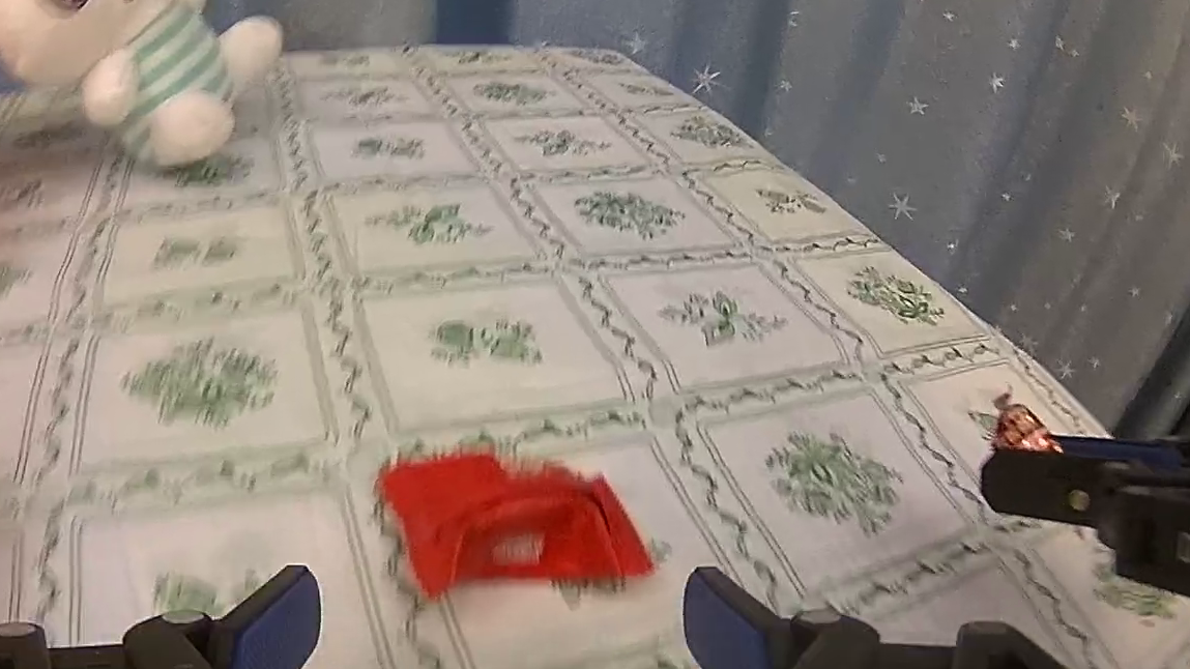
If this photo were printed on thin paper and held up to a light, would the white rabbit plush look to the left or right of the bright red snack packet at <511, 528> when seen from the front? Left
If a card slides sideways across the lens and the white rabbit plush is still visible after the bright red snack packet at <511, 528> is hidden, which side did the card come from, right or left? Right
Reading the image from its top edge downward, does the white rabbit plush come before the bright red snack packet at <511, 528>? Yes
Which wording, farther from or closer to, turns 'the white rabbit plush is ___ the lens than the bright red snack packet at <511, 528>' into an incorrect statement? Closer to
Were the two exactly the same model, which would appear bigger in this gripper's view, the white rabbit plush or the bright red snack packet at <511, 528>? The bright red snack packet
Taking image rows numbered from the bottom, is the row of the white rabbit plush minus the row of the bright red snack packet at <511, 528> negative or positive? Positive
